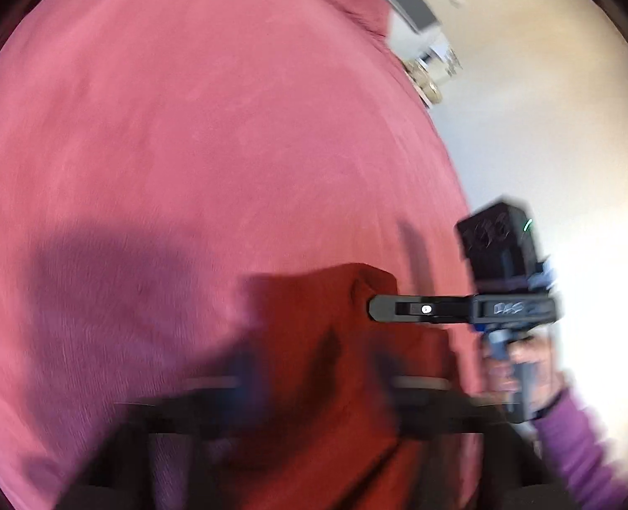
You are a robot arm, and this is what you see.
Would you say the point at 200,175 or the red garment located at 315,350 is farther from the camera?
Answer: the red garment located at 315,350
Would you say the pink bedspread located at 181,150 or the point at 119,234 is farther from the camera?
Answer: the pink bedspread located at 181,150
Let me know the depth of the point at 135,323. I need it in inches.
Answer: about 4.2 inches
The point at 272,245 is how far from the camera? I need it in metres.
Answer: about 0.183 metres
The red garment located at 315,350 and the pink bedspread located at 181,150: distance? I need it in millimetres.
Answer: about 173 millimetres
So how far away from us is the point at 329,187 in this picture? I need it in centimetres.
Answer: about 24.9 centimetres
